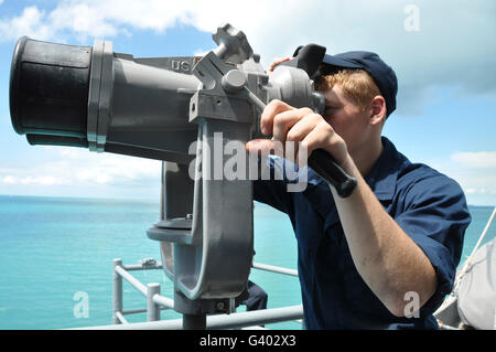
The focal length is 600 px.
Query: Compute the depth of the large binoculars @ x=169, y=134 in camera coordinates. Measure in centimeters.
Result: 110.1
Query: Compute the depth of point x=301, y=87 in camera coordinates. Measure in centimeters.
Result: 109.9
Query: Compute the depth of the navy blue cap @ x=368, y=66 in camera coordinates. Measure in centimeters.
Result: 142.0
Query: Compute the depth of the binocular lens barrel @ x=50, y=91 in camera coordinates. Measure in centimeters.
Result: 101.2
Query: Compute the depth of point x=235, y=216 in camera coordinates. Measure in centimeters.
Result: 101.4
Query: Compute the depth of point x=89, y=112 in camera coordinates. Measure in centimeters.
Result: 101.5
